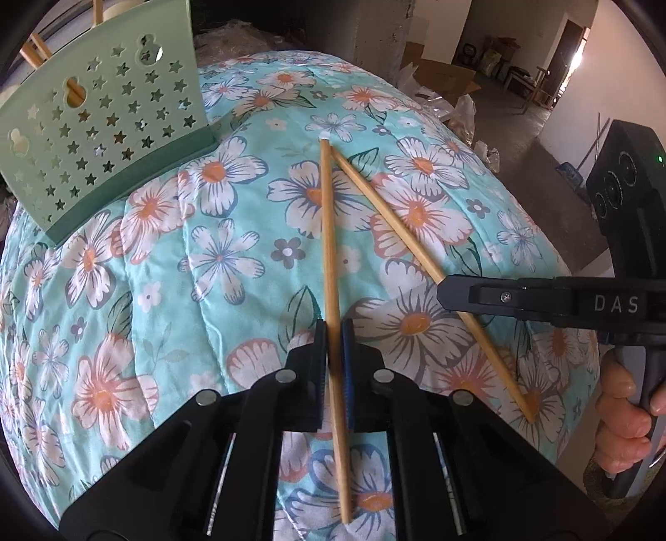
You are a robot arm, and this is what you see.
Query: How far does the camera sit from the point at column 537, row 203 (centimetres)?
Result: roughly 113.4 cm
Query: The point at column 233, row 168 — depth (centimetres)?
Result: roughly 15.6 cm
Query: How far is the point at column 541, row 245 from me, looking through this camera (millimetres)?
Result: roughly 159 mm
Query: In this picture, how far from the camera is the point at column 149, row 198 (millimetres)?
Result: roughly 142 mm
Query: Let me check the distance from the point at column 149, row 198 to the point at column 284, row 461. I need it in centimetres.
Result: roughly 18.1 cm
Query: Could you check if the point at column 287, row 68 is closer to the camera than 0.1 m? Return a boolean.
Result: false
